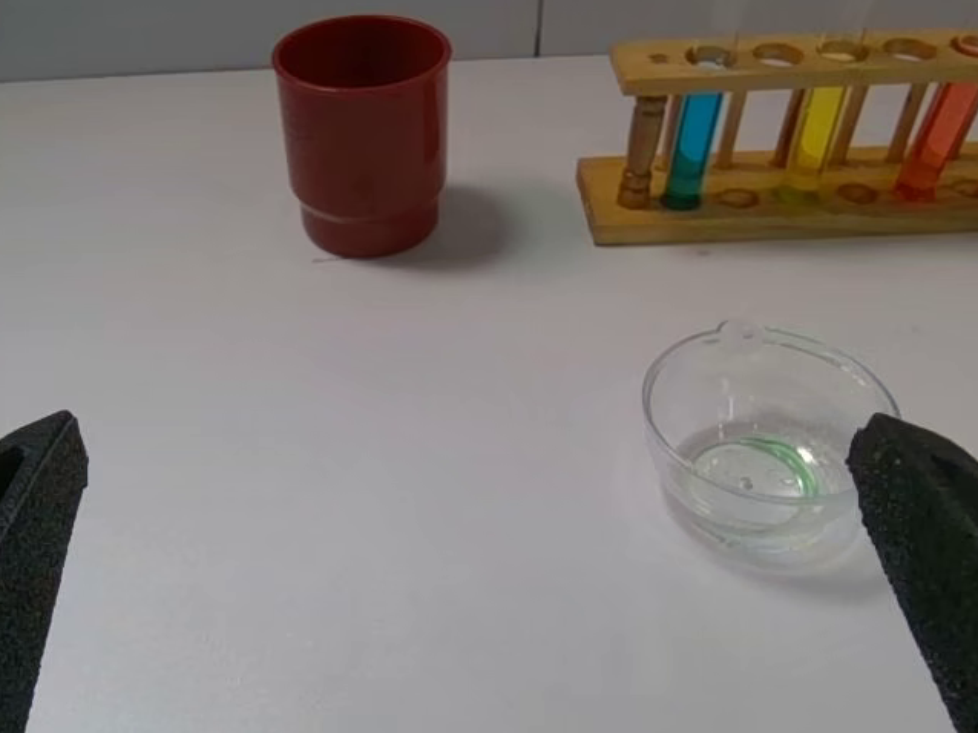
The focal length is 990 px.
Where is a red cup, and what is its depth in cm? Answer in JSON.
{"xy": [359, 65], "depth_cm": 48.8}
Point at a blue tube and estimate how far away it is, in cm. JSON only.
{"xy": [699, 103], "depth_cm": 44.8}
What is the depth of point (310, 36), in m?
0.47
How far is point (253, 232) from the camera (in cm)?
51.2
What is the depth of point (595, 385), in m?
0.42
